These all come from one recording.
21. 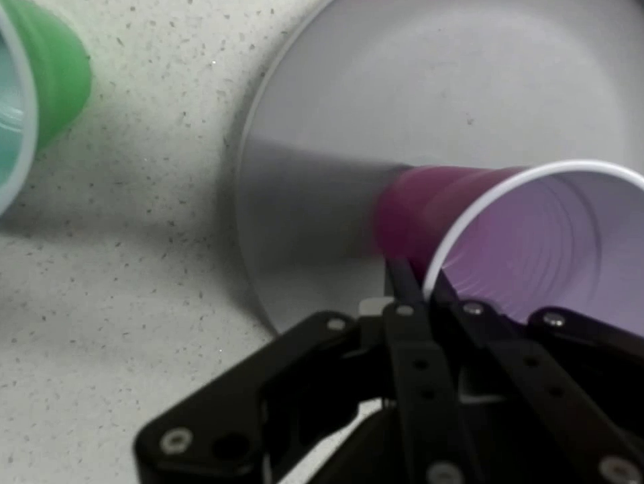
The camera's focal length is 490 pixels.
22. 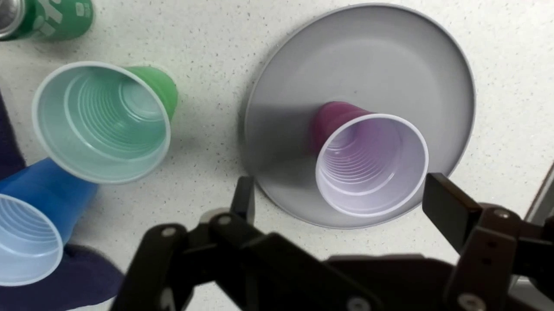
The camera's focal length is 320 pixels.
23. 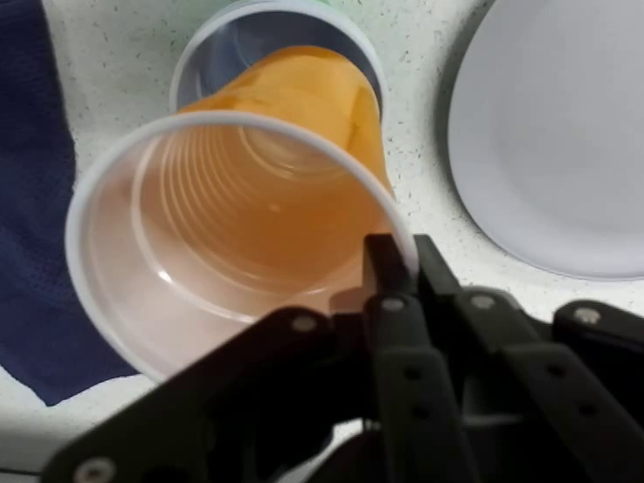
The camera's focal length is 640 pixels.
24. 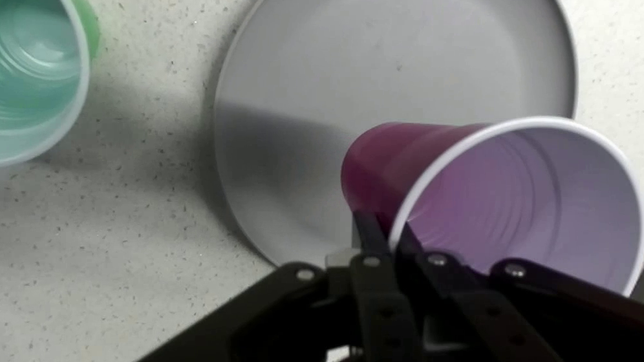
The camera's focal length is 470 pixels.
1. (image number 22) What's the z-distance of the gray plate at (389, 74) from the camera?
0.346 meters
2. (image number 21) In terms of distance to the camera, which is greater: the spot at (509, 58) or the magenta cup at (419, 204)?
the spot at (509, 58)
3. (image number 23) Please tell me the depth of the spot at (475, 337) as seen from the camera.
0.118 meters
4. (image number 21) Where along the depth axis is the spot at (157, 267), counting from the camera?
0.271 meters
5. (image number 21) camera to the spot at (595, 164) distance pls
0.149 meters
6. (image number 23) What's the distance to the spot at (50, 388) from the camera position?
0.524 meters
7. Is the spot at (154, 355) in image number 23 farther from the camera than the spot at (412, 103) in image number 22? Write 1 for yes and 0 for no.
0
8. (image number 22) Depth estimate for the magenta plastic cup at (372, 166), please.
0.327 meters
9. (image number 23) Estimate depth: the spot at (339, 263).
0.220 meters
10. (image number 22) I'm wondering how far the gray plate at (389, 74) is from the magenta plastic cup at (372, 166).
0.105 meters
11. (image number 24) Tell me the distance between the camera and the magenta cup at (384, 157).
0.203 meters
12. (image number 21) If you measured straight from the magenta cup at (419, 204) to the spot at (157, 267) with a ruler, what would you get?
0.151 meters
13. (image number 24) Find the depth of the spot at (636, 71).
0.377 meters
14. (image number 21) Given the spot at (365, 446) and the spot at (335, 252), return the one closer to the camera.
the spot at (365, 446)
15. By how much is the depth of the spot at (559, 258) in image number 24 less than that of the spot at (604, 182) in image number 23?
0.228 meters
